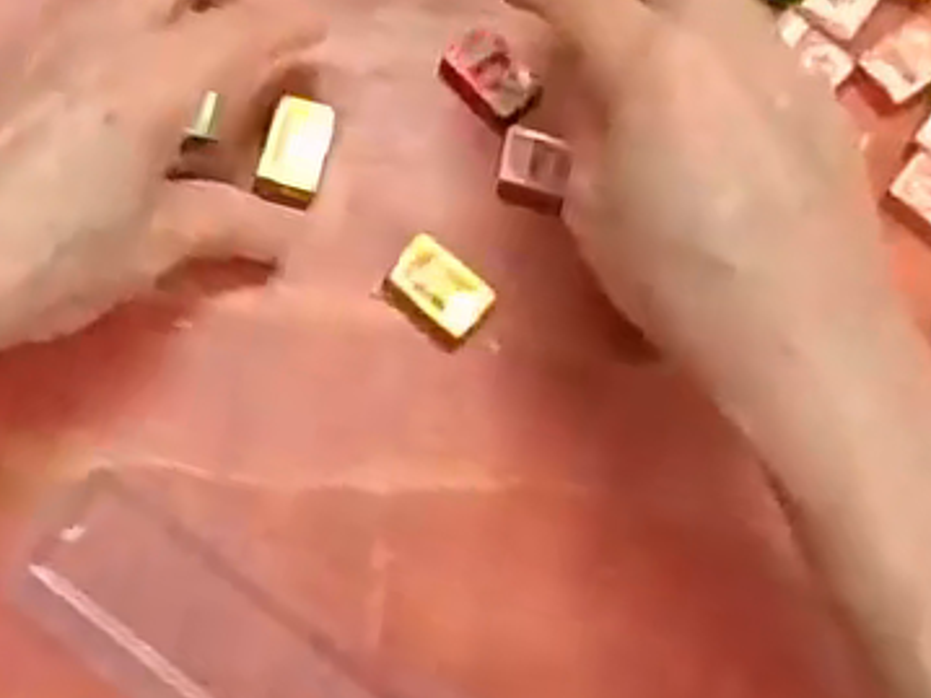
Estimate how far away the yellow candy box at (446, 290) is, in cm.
41.5
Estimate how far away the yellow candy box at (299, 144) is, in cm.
42.8
